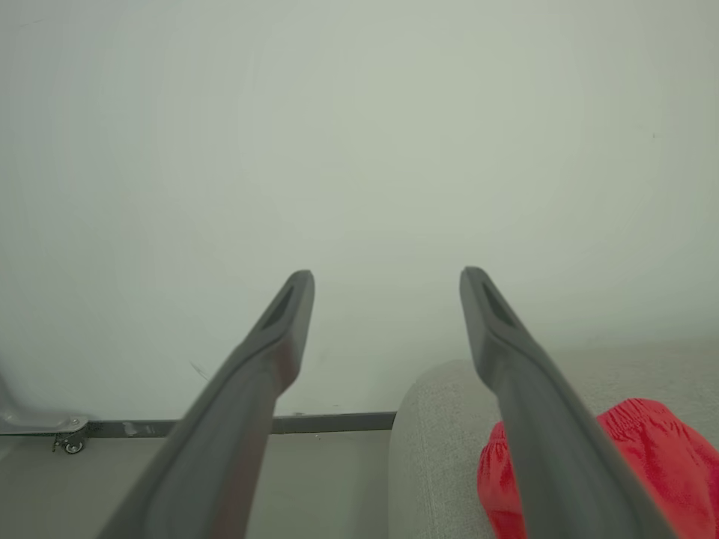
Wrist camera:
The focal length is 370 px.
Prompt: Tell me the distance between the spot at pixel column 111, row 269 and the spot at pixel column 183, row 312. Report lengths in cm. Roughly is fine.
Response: 16 cm.

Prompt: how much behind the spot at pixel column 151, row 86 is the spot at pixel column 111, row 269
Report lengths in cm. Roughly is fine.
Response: 12 cm.

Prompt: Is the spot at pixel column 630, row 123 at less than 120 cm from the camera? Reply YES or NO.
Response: YES.

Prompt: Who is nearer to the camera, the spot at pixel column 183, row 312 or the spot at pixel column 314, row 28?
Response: The spot at pixel column 314, row 28.

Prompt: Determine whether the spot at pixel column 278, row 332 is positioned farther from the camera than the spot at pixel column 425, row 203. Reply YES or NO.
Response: NO.

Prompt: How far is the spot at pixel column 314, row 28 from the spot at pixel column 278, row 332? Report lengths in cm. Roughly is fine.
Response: 63 cm.

